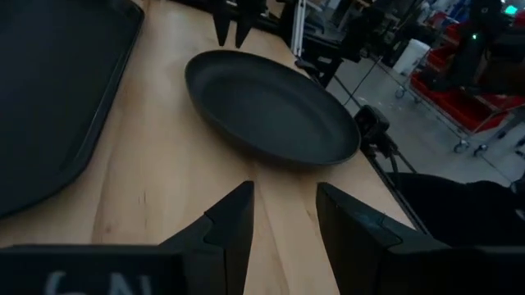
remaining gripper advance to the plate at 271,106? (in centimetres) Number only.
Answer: 30.3
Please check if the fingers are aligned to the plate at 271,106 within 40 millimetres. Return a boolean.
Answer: True
